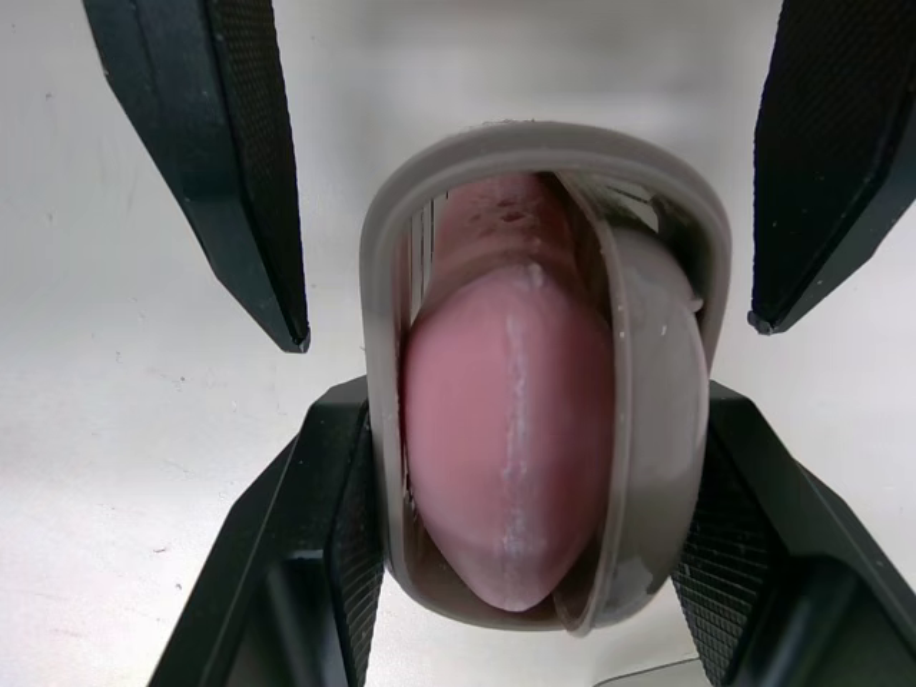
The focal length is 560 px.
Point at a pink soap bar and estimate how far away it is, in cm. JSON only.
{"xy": [510, 351], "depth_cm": 5.6}
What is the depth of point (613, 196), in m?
0.068
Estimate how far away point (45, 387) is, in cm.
14.0
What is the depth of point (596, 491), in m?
0.060
